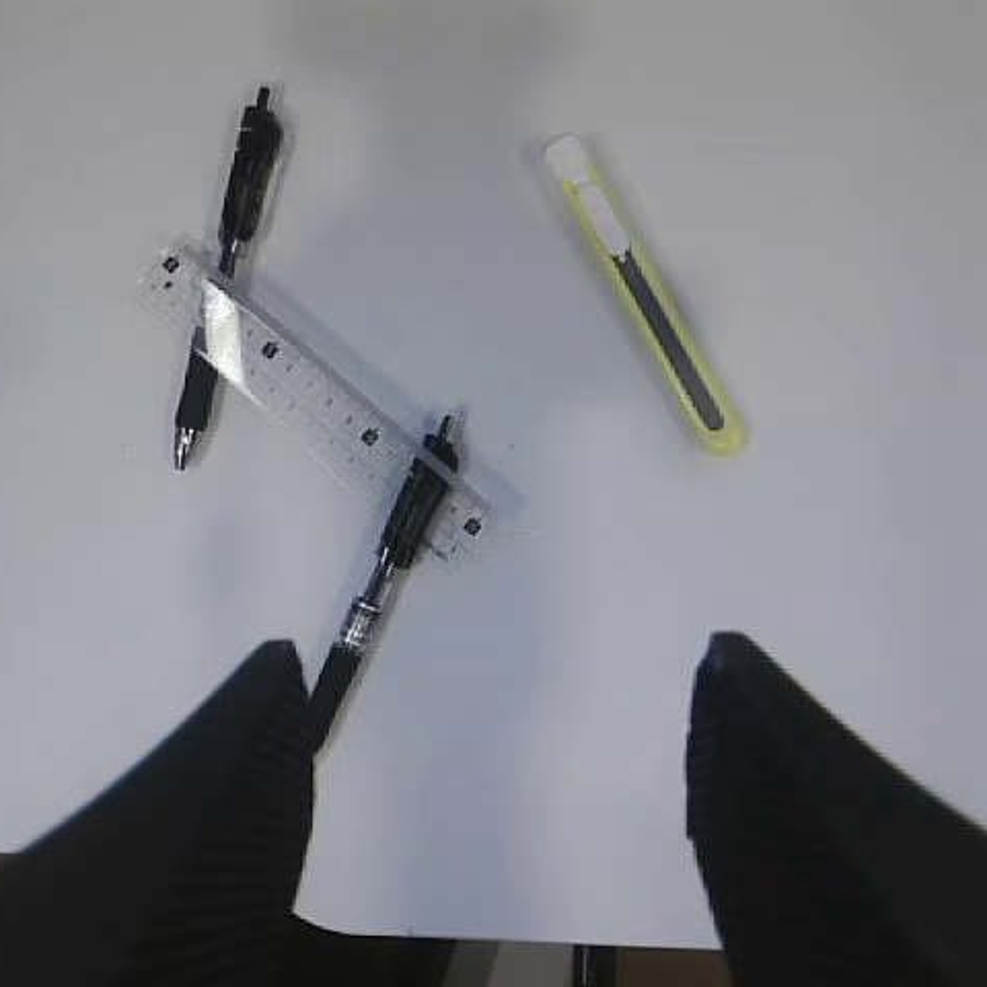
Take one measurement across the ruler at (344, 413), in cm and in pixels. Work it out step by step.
True size ≈ 16.3 cm
Endpoints: (161, 255), (490, 540)
Size in pixels = √((490 − 161)² + (540 − 255)²) = 435 px
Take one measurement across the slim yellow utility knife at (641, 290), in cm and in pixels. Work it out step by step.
True size ≈ 12.8 cm
Endpoints: (557, 141), (733, 452)
Size in pixels = √((733 − 557)² + (452 − 141)²) = 357 px
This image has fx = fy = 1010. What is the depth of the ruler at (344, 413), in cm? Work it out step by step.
Depth = focal length × true size ÷ size in pixels = 1010 × 16.3 ÷ 435 = 37.8 cm
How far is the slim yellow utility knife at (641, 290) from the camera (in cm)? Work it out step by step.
Depth = focal length × true size ÷ size in pixels = 1010 × 12.8 ÷ 357 = 36.2 cm
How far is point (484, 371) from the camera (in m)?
0.373
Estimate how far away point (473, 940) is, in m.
0.379
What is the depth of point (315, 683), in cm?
36.9
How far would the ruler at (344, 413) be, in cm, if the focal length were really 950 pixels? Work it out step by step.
Depth = focal length × true size ÷ size in pixels = 950 × 16.3 ÷ 435 = 35.6 cm
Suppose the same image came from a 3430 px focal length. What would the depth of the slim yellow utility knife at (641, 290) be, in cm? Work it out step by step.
Depth = focal length × true size ÷ size in pixels = 3430 × 12.8 ÷ 357 = 123.0 cm
